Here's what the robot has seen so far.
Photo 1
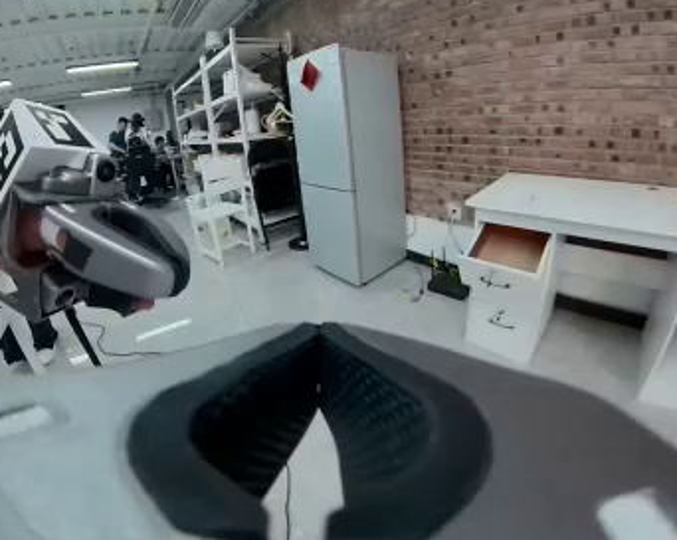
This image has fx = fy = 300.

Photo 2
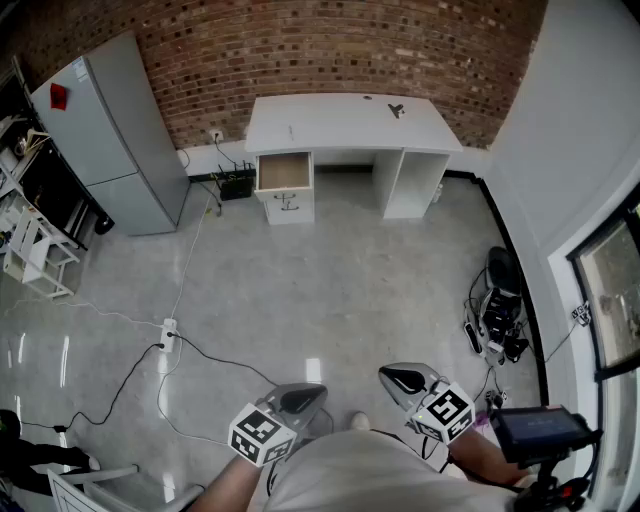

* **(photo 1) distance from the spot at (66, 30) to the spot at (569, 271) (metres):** 5.68
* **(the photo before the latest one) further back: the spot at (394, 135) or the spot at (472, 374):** spot at (394, 135)
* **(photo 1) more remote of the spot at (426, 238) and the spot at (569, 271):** spot at (426, 238)
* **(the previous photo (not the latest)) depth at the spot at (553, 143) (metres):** 1.27
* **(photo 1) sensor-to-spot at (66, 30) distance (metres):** 2.16
